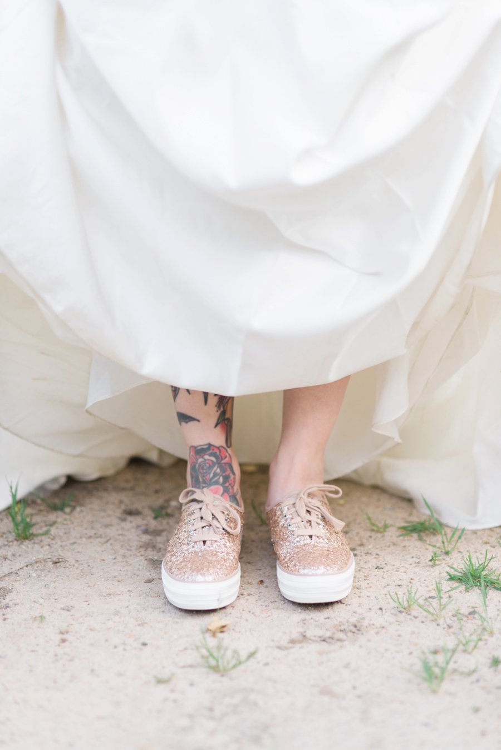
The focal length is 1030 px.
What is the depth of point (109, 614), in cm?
127.8
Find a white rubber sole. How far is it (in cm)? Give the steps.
Pixel: (200, 592)
Edges: (163, 590), (237, 592)
Size in pixels = √((237 - 163)² + (592 - 590)²) = 74 px
Physical size ≈ 9.0 cm
Depth = focal length · physical size / size in pixels = 1030 · 9.0 / 74 = 125.3 cm
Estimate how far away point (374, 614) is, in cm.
126.9
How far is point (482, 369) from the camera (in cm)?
150.8
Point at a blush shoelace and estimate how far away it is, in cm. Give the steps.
Pixel: (312, 511)
Edges: (290, 528), (338, 487)
Size in pixels = √((338 - 290)² + (528 - 487)²) = 63 px
Physical size ≈ 8.3 cm
Depth = focal length · physical size / size in pixels = 1030 · 8.3 / 63 = 135.7 cm
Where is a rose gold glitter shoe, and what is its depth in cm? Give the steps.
Pixel: (204, 552)
Edges: (196, 608), (211, 491)
Size in pixels = √((211 - 196)² + (608 - 491)²) = 118 px
Physical size ≈ 14.9 cm
Depth = focal length · physical size / size in pixels = 1030 · 14.9 / 118 = 130.1 cm
